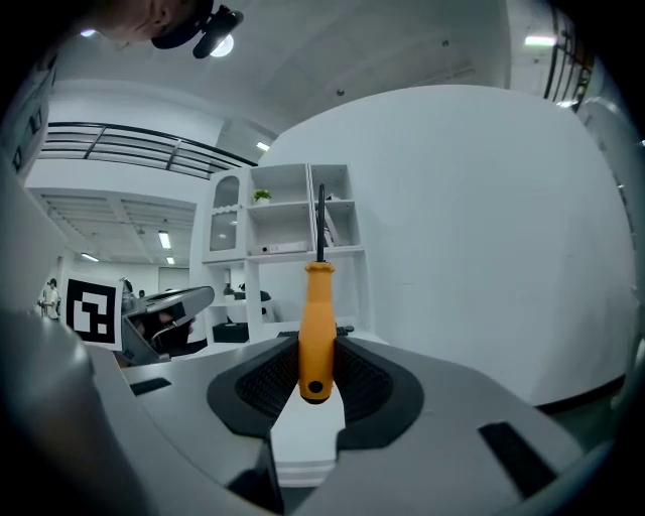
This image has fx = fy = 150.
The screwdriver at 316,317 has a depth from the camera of 10 centimetres.
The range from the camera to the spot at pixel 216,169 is 233 centimetres.
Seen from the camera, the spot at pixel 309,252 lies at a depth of 87 centimetres.
